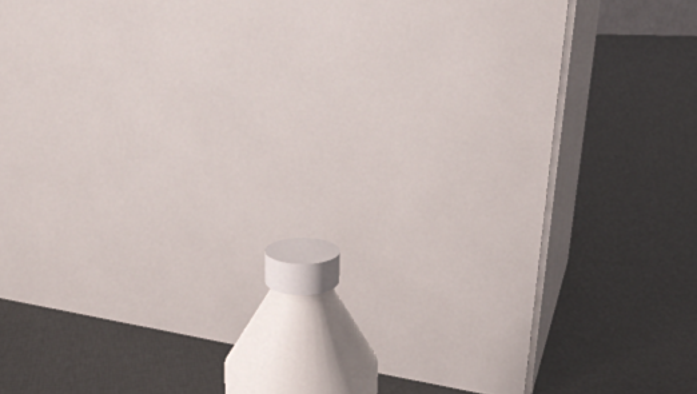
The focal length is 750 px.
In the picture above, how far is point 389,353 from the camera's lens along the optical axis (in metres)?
0.527

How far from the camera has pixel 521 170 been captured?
46.0 centimetres

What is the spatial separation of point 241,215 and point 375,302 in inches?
4.50

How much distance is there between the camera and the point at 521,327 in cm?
48.7

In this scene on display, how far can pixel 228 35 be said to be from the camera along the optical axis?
50.7 centimetres

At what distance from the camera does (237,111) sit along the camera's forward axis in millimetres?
520

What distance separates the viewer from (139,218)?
1.879ft

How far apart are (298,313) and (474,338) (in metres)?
0.237

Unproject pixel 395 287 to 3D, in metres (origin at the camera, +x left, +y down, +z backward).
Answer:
(-0.033, 0.062, -0.512)

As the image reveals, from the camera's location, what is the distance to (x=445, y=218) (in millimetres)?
486

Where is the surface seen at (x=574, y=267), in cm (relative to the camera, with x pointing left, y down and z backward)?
(-22.6, 7.1, -73.9)

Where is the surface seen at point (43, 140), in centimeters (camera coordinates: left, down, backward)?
(23.0, -4.2, -58.5)

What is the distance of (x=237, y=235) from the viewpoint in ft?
1.792

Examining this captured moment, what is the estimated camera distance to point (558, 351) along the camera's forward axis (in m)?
0.569
